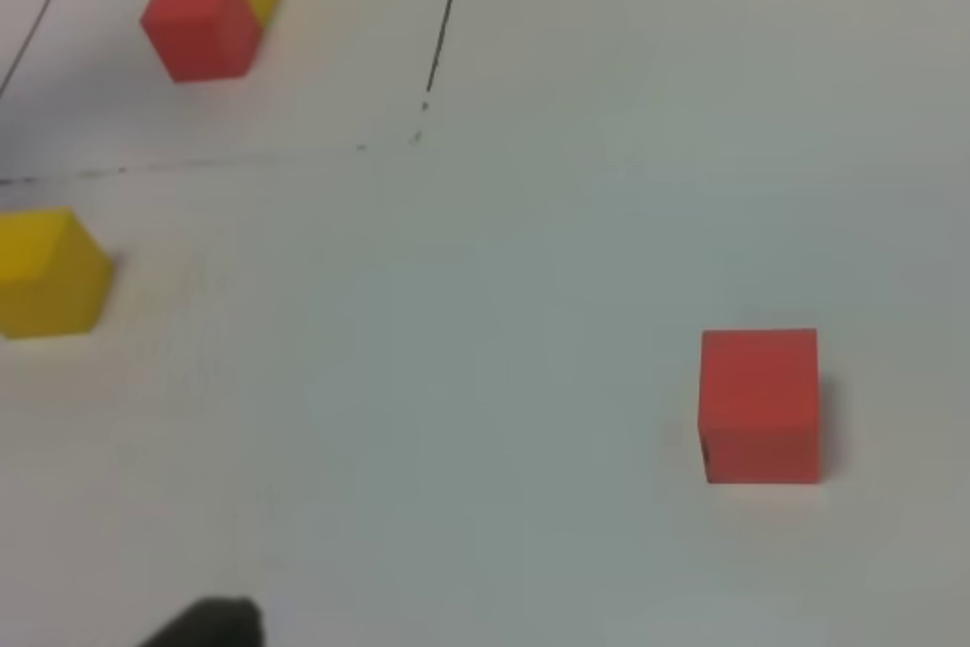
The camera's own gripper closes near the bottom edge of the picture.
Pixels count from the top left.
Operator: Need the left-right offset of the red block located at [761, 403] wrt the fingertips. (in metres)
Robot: right by 0.059
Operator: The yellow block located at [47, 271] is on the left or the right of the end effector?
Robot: left
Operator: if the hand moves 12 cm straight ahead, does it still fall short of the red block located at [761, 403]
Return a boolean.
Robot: True
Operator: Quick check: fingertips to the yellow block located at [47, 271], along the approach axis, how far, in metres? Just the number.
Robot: 0.357
